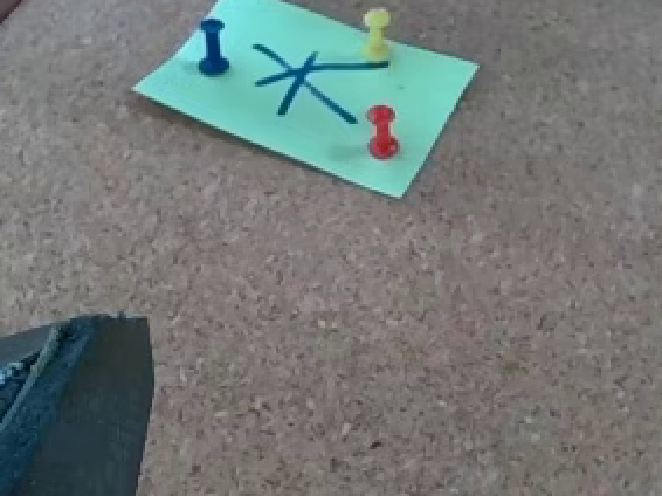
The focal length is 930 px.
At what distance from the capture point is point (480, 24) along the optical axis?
10.65 inches

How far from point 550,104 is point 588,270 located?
5.8 cm

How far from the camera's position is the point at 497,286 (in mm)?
207

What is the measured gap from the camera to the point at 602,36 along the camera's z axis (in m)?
0.269

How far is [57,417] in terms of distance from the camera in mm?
75

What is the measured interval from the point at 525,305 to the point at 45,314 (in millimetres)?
104

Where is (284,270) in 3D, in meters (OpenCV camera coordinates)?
(-0.010, 0.005, 0.207)

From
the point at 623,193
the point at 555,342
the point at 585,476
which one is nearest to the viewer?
the point at 585,476

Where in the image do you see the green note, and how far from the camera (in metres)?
[307, 87], 0.247 metres

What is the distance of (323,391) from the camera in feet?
0.613

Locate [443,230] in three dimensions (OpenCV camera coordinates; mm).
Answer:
(26, -4, 218)

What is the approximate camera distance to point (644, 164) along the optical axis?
23.5 centimetres

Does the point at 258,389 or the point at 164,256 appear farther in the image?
the point at 164,256

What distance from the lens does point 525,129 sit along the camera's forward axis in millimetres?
242

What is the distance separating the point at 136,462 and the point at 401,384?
0.311ft

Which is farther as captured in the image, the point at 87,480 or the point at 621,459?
the point at 621,459

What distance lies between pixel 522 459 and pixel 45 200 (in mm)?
123

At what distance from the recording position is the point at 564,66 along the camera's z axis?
0.853ft
